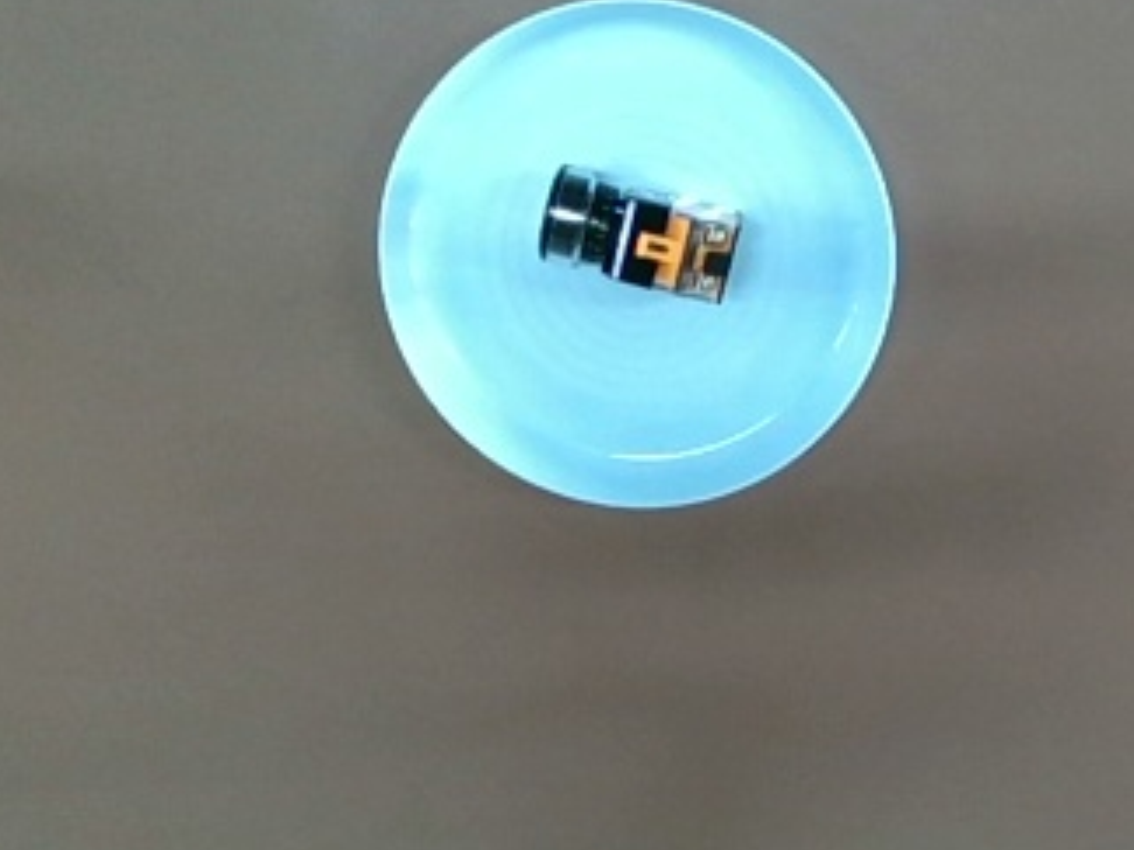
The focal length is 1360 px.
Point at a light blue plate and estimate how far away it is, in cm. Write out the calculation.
Pixel: (607, 390)
Opposite edges: (379, 251), (894, 251)
Apparent size = 894 - 379 = 515 px
Real size ~ 18.4 cm
Distance = focal length * real size / apparent size = 1360 * 18.4 / 515 = 48.6 cm
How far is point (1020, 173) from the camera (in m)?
0.497
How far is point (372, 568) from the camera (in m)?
0.540
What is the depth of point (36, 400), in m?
0.514
